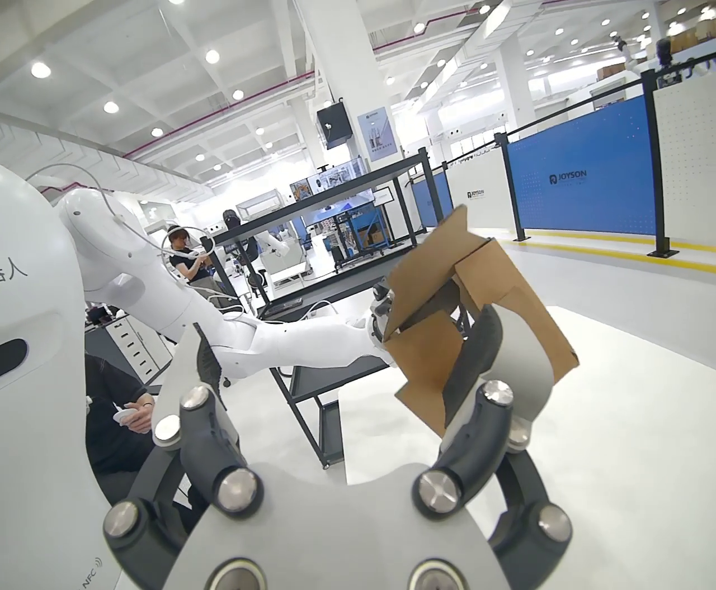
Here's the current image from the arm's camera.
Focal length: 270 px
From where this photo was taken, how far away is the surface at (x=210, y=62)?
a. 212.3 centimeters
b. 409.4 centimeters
b. 409.4 centimeters
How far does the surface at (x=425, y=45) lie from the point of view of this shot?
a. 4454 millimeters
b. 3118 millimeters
a. 4454 millimeters
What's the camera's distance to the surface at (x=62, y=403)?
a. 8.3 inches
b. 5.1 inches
a. 8.3 inches
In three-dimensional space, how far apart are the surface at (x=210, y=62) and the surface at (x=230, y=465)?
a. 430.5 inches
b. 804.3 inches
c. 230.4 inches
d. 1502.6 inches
c. 230.4 inches
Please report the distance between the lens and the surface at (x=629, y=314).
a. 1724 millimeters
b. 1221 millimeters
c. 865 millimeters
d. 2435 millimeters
b. 1221 millimeters
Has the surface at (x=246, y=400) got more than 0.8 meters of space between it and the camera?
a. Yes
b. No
a. Yes
